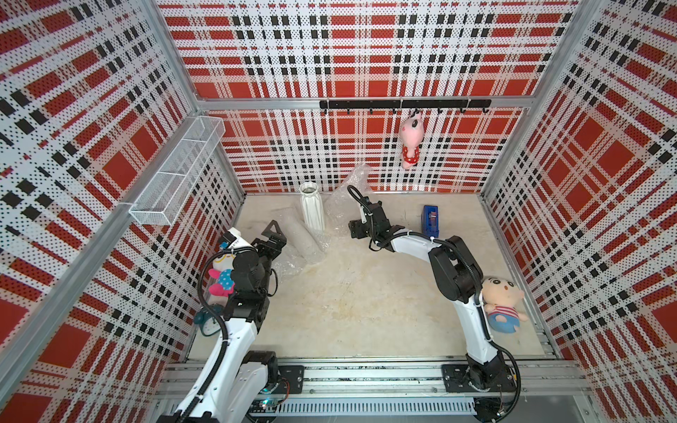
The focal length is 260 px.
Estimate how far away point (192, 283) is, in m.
0.91
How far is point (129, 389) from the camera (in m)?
0.65
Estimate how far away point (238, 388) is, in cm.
55.2
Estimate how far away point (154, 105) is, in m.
0.74
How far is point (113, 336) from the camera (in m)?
0.61
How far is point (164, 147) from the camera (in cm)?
77.4
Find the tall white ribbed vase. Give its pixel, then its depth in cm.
(311, 204), 94.2 cm
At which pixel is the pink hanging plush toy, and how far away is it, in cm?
(412, 127), 91.7 cm
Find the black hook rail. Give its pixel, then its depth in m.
(464, 104), 0.905 m
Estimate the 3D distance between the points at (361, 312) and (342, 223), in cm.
37.8
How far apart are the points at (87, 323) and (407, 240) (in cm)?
74.8
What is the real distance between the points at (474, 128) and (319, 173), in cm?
68.1
